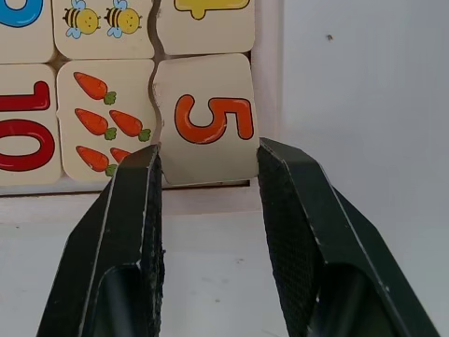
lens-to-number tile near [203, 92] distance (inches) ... 4
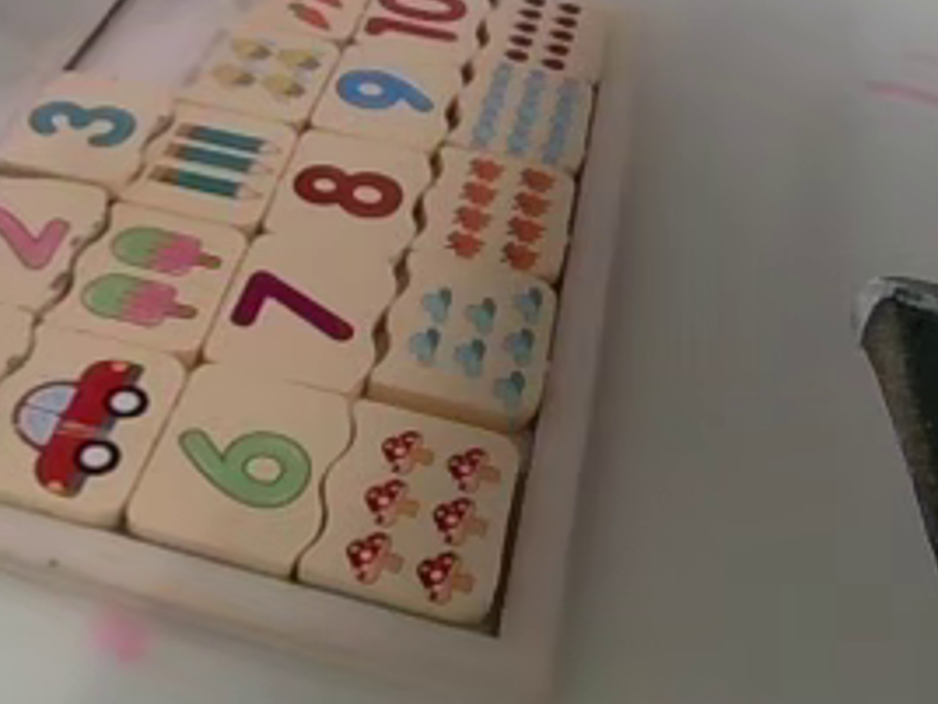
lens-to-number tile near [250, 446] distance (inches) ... 8
